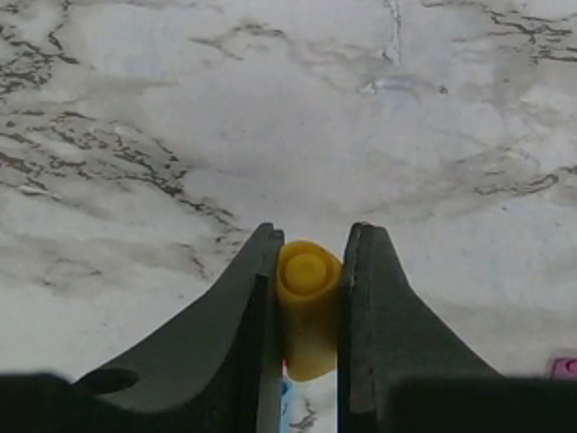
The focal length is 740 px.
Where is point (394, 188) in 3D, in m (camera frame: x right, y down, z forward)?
(0.026, -0.007, 0.178)

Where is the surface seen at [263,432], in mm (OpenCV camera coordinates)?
(-3, 23, 82)

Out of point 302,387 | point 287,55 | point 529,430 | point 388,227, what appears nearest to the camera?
point 529,430

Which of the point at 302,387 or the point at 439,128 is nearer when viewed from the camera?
the point at 439,128

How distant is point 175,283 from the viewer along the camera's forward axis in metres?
0.19

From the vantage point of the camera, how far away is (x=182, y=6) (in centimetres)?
15.7

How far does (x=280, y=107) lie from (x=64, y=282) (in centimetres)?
6.8

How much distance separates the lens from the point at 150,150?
17.1 cm

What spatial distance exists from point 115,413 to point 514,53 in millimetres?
144

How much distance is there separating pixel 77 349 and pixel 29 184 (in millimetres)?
46

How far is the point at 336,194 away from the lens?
6.99 inches

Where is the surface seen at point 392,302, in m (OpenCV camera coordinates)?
(0.014, 0.012, 0.101)

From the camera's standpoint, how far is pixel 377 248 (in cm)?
12.7

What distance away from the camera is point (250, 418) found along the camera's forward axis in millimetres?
72

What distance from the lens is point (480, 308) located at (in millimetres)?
194

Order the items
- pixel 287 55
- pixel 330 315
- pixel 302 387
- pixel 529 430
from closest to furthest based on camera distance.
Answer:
pixel 529 430
pixel 330 315
pixel 287 55
pixel 302 387

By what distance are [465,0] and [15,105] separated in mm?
102

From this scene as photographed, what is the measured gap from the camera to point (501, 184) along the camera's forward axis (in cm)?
17.9

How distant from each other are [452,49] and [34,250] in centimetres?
10.9

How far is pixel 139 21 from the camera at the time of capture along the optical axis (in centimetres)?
15.8

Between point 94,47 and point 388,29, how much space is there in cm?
6.4

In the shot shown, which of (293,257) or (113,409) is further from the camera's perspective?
(293,257)
